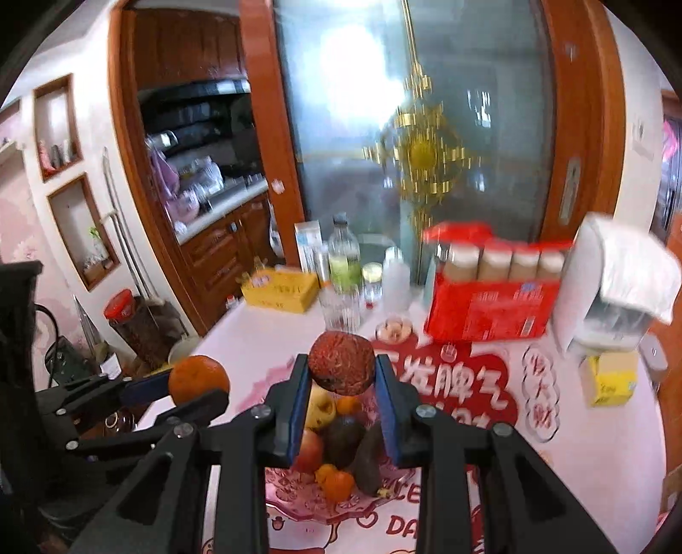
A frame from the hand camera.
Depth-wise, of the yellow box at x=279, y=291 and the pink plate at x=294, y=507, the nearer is the pink plate.
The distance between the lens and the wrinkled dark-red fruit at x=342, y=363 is 10.3 centimetres.
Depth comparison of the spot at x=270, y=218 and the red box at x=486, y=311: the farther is the spot at x=270, y=218.
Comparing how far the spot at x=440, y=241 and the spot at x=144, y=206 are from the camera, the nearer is the spot at x=440, y=241.
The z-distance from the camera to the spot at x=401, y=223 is 61.2 centimetres.
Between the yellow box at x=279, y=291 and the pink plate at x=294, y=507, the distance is 47.5 centimetres.
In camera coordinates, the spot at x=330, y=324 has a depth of 56.4 centimetres.
